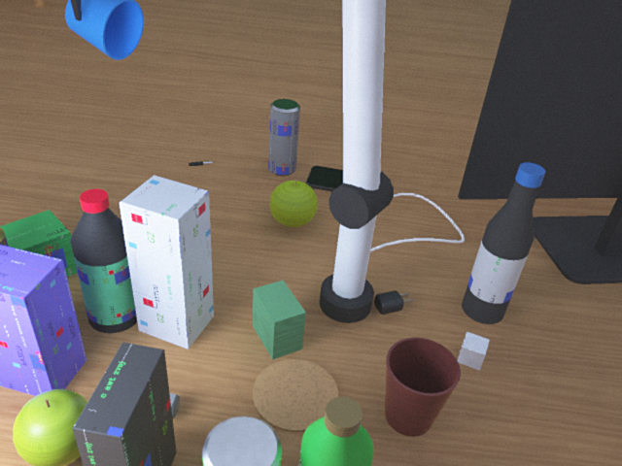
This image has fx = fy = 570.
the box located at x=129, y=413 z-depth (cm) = 44.9
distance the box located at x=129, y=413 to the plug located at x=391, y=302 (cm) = 41.8
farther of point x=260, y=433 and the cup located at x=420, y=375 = cup located at x=420, y=375
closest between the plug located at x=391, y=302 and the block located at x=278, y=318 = block
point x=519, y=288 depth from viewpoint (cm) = 85.4
